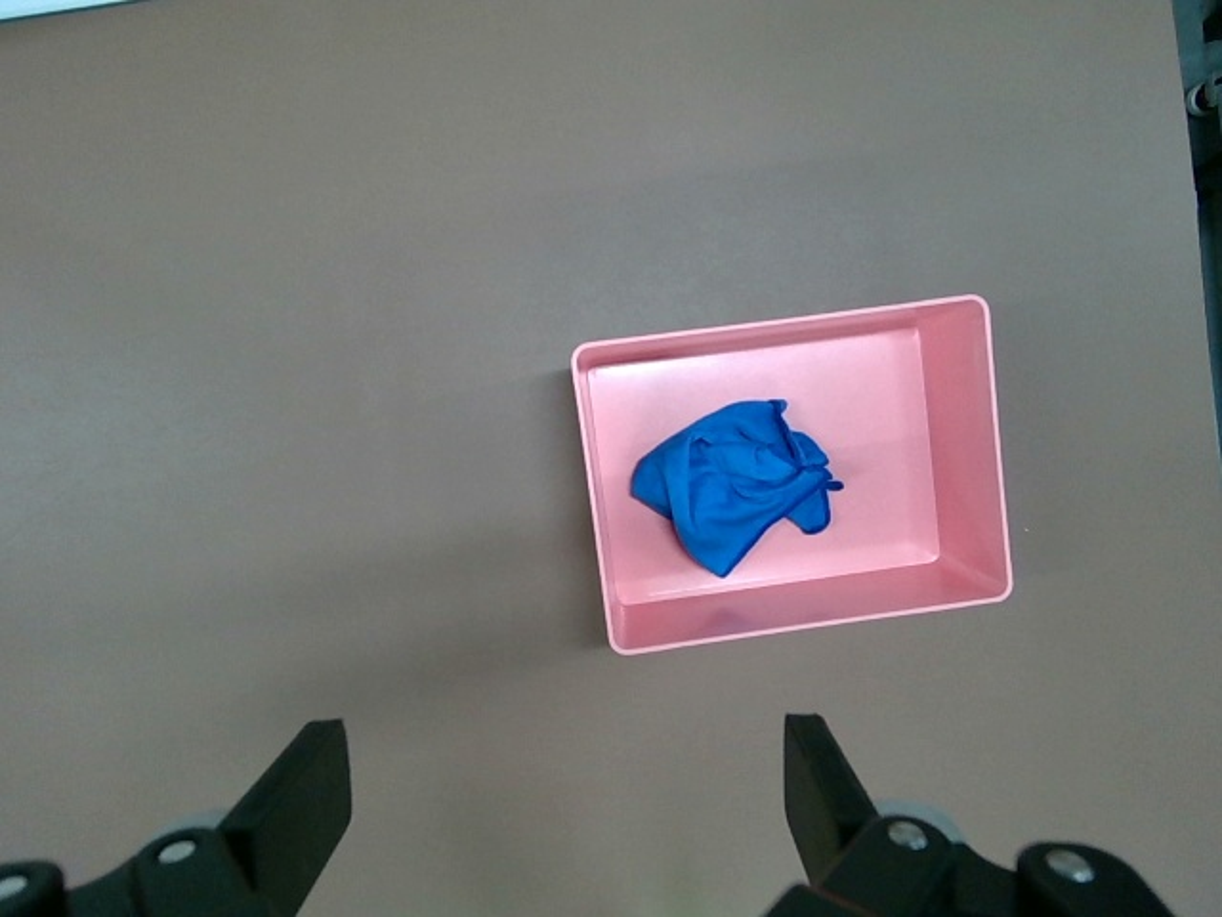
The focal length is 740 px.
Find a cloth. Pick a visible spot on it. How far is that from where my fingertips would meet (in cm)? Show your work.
Where the fingertips would meet: at (567, 730), depth ≈ 16.4 cm
Cloth: at (734, 480), depth ≈ 64.0 cm
Ahead = object depth − fingertip depth = 64.0 − 16.4 = 47.6 cm
Right of the fingertips ≈ 11.3 cm
Down from the fingertips ≈ -4.3 cm
Distance = √(ahead² + right² + down²) = √(47.6² + 11.3² + (-4.3)²) = 49.1 cm
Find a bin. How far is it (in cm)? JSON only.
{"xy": [965, 461], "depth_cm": 62.7}
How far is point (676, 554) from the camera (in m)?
0.671
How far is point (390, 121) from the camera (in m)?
0.632
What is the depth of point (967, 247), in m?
0.656
